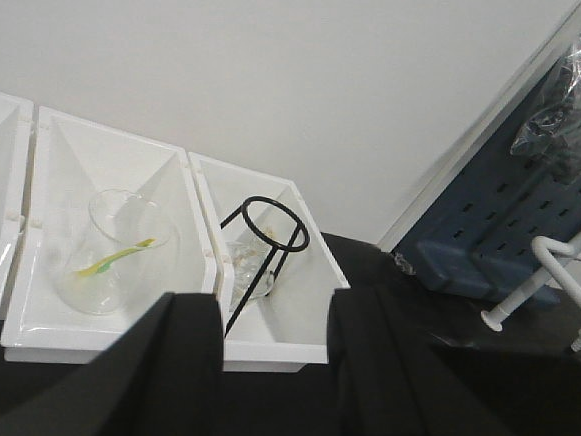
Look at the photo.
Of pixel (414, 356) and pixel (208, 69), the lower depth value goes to pixel (414, 356).
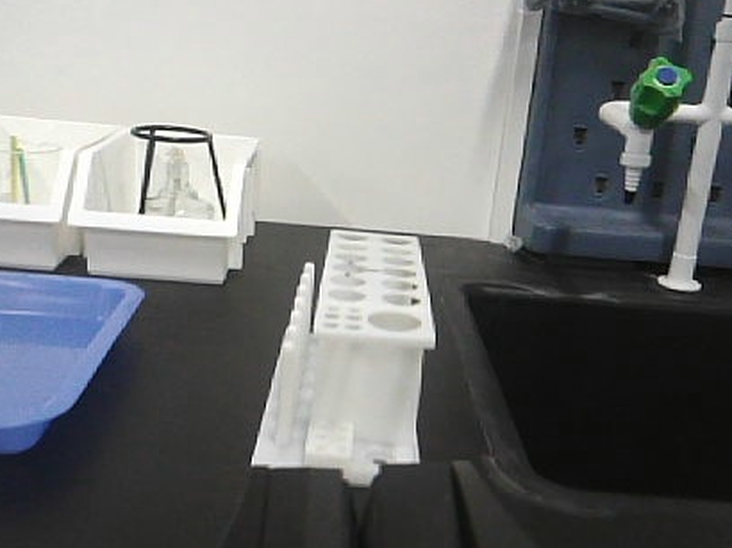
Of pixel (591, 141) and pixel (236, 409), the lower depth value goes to pixel (236, 409).
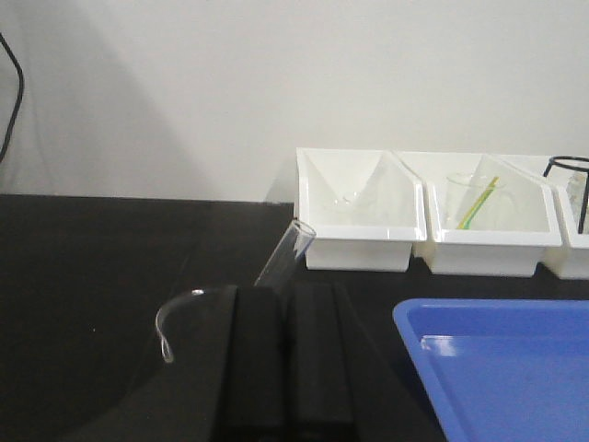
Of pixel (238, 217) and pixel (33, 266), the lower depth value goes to pixel (33, 266).
